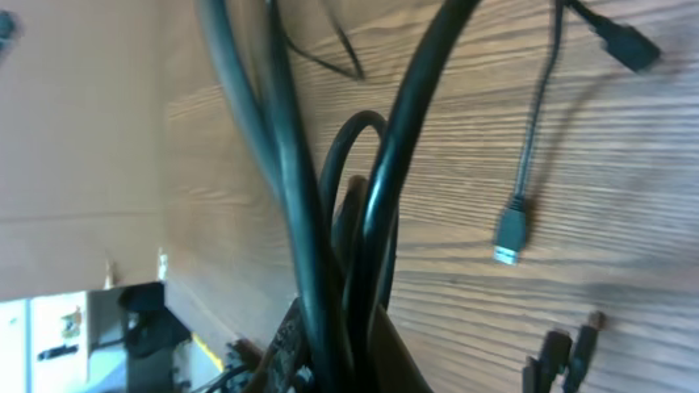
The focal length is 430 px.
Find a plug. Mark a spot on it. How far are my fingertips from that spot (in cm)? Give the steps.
Where the fingertips would meet: pixel (353, 323), depth ≈ 9.5 cm
Plug: pixel (510, 238), depth ≈ 25.5 cm
Forward = object depth - fingertip depth = 25.5 - 9.5 = 16.0 cm
Right of the fingertips ≈ 9.4 cm
Down from the fingertips ≈ 0.8 cm
Straight-line distance = √(forward² + right² + down²) = √(16.0² + 9.4² + 0.8²) = 18.6 cm
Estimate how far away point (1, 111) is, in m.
0.751
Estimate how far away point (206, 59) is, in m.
0.682
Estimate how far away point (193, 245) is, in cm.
74.2
